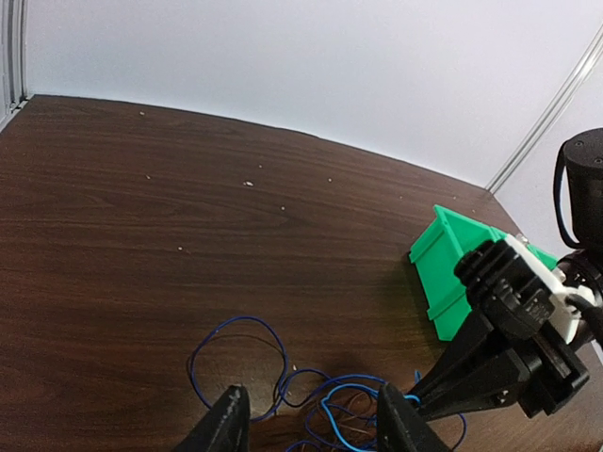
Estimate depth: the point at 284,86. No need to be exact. 20 inches
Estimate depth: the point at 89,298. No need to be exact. 8 inches
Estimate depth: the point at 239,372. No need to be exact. 9 inches
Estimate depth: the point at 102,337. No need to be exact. 8 inches
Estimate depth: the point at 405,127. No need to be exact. 25 inches
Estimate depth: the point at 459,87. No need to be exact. 23 inches
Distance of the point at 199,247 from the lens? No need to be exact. 12 inches
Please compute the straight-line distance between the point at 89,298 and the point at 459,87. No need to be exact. 29 inches
